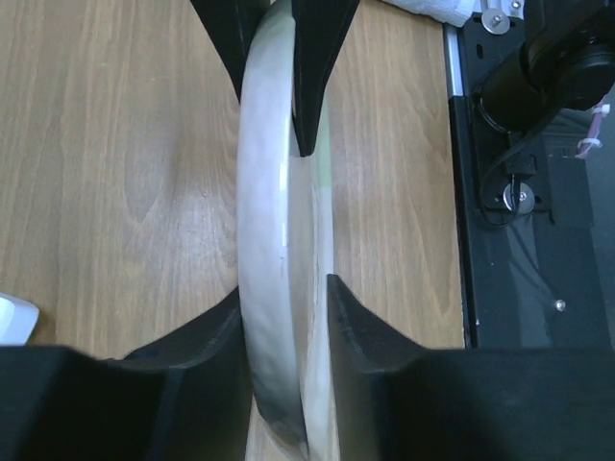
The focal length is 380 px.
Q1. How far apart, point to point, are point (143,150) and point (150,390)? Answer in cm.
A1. roughly 28.2 centimetres

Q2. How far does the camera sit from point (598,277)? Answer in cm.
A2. roughly 32.9 centimetres

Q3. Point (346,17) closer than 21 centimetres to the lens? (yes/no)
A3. yes

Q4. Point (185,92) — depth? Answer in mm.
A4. roughly 307 millimetres

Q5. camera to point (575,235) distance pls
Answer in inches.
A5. roughly 13.2 inches

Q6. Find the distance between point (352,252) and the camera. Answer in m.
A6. roughly 0.301 metres

